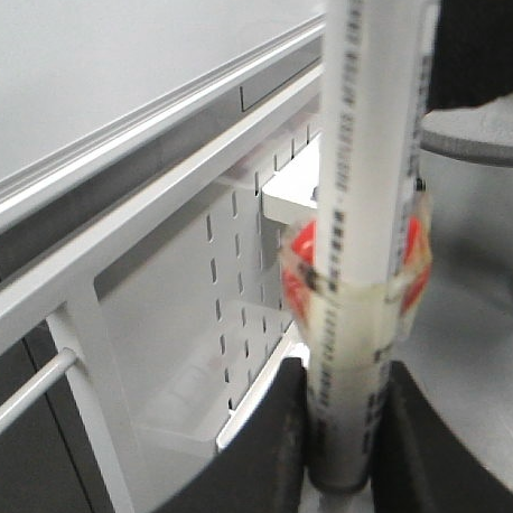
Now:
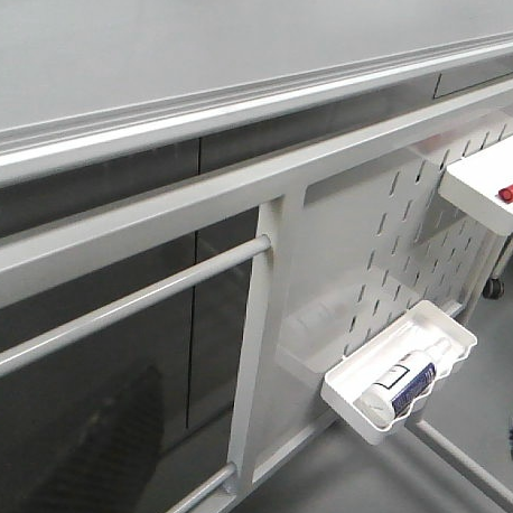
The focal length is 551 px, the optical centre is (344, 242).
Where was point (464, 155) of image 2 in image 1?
[276, 169]
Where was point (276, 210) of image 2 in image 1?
[67, 317]
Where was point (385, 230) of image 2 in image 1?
[221, 274]
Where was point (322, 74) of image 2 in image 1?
[54, 159]
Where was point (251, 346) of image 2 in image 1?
[108, 461]
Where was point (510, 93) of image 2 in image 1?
[298, 96]
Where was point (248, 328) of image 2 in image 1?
[95, 445]
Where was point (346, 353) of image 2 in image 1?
[233, 406]
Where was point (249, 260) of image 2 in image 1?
[63, 377]
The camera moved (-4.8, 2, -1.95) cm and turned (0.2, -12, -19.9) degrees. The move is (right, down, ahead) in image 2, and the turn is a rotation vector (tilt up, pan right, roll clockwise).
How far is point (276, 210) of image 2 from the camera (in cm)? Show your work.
In image 1: (67, 317)
Lens distortion: small
Corrected for the turn = (67, 317) rotated by (-0.2, 12, 19.9) degrees = (189, 241)
Parallax in x = 189 - 276 = -87 px
Pixels from centre = 189 - 344 = -155 px
Depth = (focal length · move right - pixels from centre · move ahead) / parallax = (551 · (-4.8) - (-155) · (-1.95)) / (-87) = (-2644.8 - 302.25) / (-87) = -2947.05 / (-87) = 33.9 cm
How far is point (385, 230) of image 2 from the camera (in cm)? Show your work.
In image 1: (221, 274)
Lens distortion: small
Corrected for the turn = (221, 274) rotated by (-0.2, 12, 19.9) degrees = (332, 252)
Parallax in x = 332 - 385 = -53 px
Pixels from centre = 332 - 344 = -12 px
Depth = (focal length · move right - pixels from centre · move ahead) / parallax = (551 · (-4.8) - (-12) · (-1.95)) / (-53) = (-2644.8 - 23.4) / (-53) = -2668.2 / (-53) = 50.3 cm
